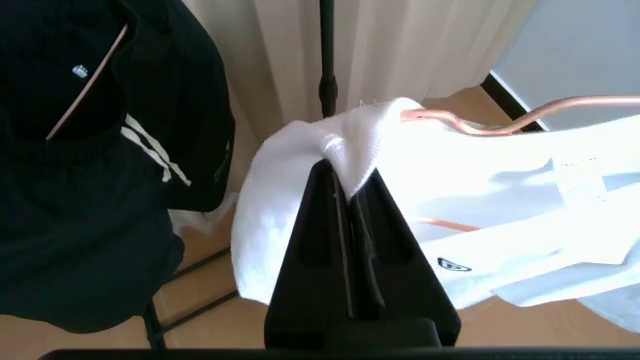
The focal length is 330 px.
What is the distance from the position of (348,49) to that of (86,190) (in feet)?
2.22

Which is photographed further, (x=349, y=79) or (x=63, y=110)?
(x=349, y=79)

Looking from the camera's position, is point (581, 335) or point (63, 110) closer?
point (63, 110)

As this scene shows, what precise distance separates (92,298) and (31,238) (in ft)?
0.59

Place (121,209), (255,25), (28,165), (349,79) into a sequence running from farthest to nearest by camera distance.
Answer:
(349,79) → (255,25) → (121,209) → (28,165)

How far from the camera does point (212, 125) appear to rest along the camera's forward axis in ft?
1.99

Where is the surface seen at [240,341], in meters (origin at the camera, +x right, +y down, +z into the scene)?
(-0.267, 0.558, 1.110)

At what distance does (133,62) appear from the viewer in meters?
0.41

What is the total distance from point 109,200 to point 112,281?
0.17 m

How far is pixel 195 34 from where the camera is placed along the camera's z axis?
51.6 centimetres

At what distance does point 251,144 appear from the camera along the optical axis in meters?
1.02

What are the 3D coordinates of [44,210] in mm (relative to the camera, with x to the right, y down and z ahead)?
(-282, 32, 330)

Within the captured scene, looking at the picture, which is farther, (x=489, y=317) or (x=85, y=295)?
(x=489, y=317)

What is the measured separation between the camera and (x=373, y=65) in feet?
3.01

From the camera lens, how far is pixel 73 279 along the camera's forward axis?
419 millimetres

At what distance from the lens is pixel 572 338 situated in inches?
40.39

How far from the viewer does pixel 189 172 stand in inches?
22.49

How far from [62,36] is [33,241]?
0.22 metres

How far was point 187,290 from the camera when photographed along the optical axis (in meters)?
1.17

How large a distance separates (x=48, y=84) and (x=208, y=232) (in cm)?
93.6

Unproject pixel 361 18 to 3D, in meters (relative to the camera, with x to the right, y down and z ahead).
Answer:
(0.103, -0.381, 0.761)

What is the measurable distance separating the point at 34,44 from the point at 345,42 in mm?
635

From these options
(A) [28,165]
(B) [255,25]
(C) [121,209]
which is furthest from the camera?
(B) [255,25]
